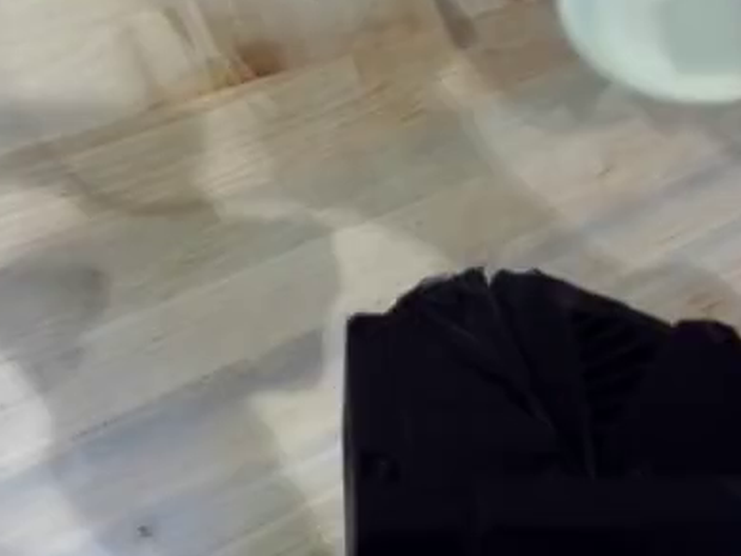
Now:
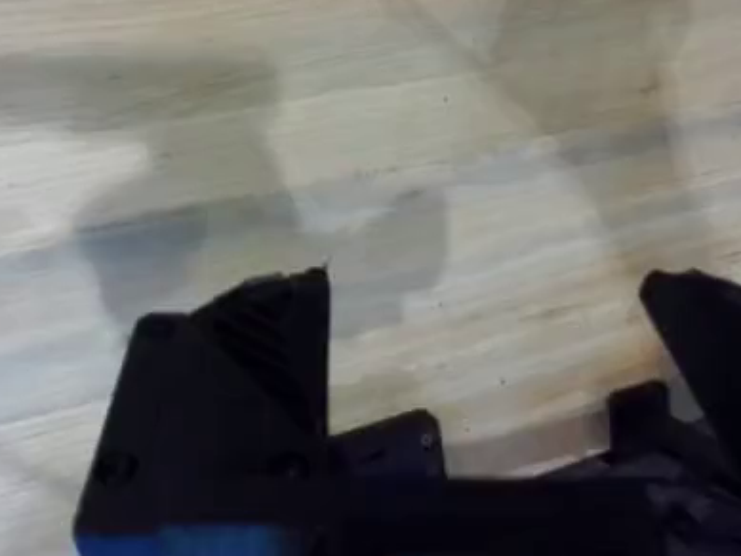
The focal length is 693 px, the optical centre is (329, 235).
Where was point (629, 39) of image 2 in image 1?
[579, 129]
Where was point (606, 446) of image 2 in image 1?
hidden
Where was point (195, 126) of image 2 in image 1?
[182, 304]
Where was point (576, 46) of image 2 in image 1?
[532, 147]
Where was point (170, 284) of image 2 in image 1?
[181, 466]
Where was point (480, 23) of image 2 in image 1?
[440, 145]
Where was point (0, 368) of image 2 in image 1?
out of view
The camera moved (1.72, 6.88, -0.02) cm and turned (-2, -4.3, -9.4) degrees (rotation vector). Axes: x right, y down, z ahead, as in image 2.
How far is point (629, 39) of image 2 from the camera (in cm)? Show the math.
Same point in image 1: (579, 129)
Lens distortion: small
Corrected for the turn = (579, 129) rotated by (2, 4.3, 9.4) degrees = (657, 149)
Disparity in y = 149 - 39 = 110 px
Pixels from centre = 149 - 235 = -86 px
Depth = (focal length * move down - pixels from centre * move ahead) / disparity = (693 * 6.88 - (-86) * (-0.02)) / 110 = (4767.84 - 1.72) / 110 = 4766.12 / 110 = 43.3 cm
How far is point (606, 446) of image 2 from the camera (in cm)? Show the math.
Same point in image 1: hidden, so can't triangulate
Estimated depth ~ 47.7 cm
